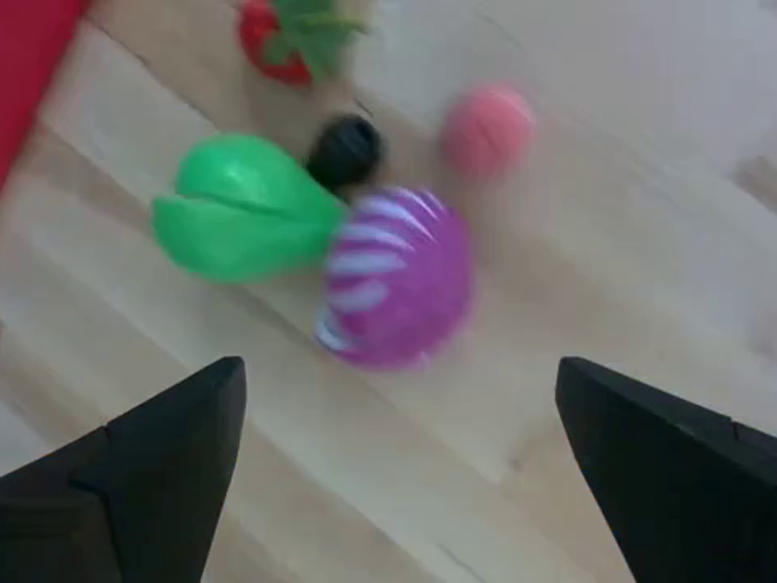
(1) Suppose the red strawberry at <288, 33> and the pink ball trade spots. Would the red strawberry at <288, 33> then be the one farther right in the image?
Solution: Yes
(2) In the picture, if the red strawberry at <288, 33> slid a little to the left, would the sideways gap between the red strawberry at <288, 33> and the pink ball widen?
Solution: Yes
